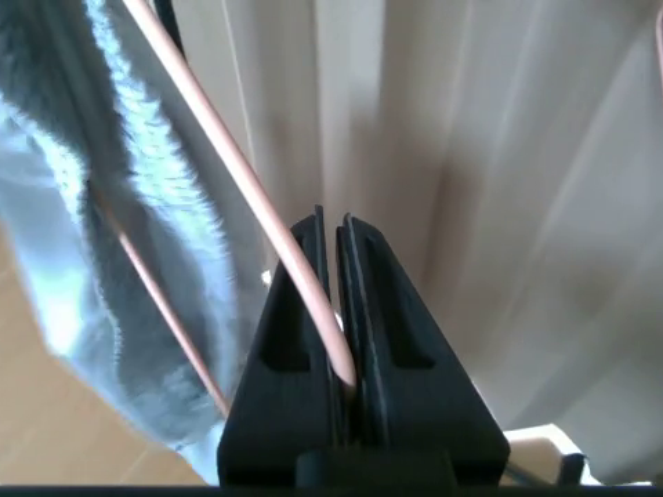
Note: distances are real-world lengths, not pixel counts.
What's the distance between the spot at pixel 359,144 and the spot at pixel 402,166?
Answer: Approx. 0.072 meters.
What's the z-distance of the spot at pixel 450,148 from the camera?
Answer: Approx. 0.631 meters.
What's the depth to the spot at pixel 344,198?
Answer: Approx. 0.801 meters.
